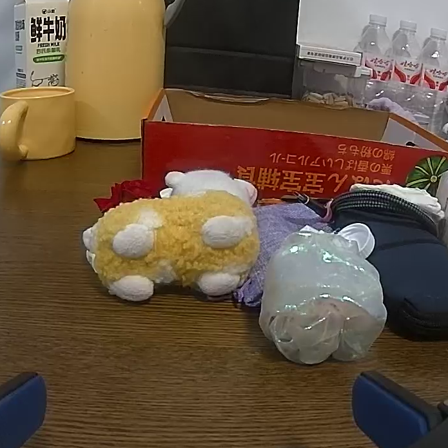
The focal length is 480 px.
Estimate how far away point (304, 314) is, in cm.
22.0
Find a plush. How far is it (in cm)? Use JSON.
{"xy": [194, 235], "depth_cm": 27.0}
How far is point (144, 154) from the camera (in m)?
0.427
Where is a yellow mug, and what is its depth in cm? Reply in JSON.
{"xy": [36, 118], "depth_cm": 51.2}
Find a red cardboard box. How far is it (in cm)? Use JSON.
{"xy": [280, 145], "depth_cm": 42.0}
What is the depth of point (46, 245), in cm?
34.3
